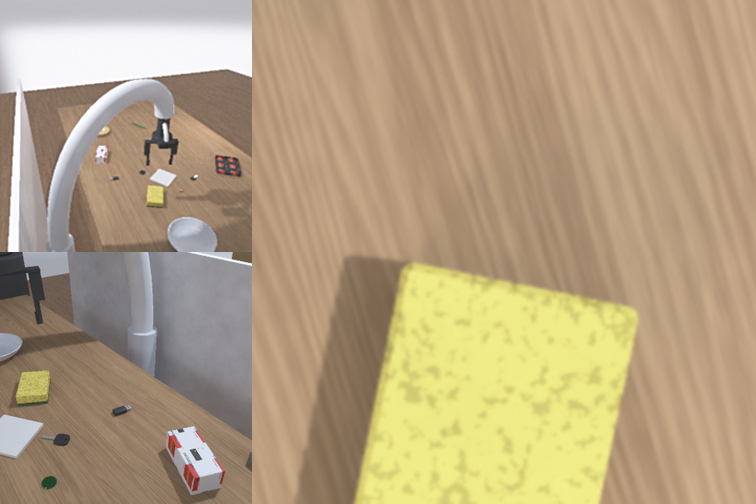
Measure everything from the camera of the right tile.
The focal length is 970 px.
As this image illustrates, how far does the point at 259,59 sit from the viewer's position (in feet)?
0.914

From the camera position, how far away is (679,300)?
28.7 centimetres

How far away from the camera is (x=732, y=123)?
11.36 inches

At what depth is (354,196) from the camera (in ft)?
0.919

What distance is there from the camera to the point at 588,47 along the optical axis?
0.937ft

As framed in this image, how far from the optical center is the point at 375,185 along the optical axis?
0.920ft

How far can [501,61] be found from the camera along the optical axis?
284mm
